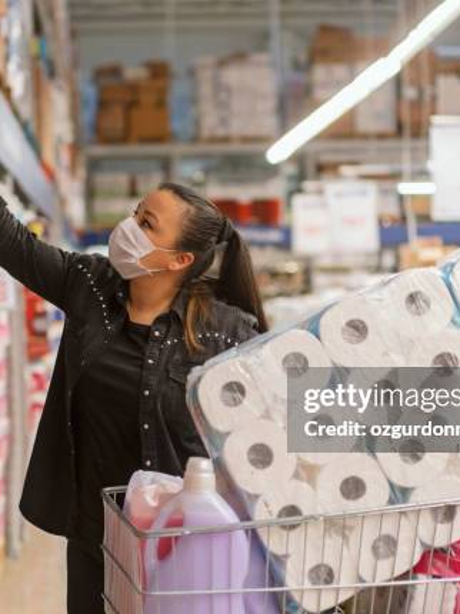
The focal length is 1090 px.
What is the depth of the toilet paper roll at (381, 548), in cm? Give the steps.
Edge pixels: (349, 546), (422, 547)
Physical size ≈ 11.8 cm
Size in pixels = √((422 - 349)² + (547 - 546)²) = 73 px
Depth = focal length × physical size / size in pixels = 1090 × 11.8 / 73 = 176.2 cm
